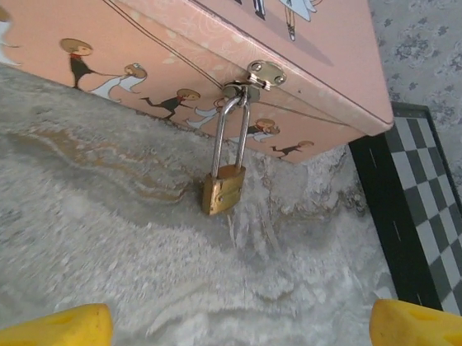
Down or up in the picture: which way must the pink tin at <159, 58> go to end up at the small brass padlock? Answer: down
Seen in this image, does the gripper lie right or left of the pink tin at <159, 58>? Answer: right
